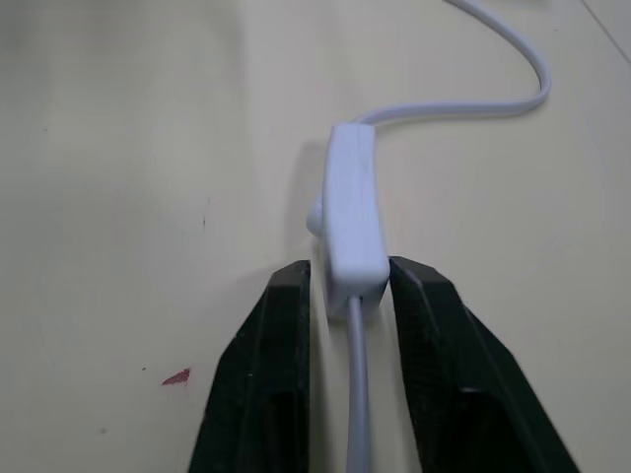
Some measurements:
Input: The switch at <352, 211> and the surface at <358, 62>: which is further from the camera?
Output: The surface at <358, 62>
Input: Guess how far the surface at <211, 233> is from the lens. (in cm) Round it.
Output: Approx. 12 centimetres
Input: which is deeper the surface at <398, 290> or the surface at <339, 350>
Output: The surface at <339, 350>
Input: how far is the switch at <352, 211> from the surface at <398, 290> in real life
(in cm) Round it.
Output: Approx. 2 centimetres
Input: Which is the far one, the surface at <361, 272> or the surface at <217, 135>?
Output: The surface at <217, 135>
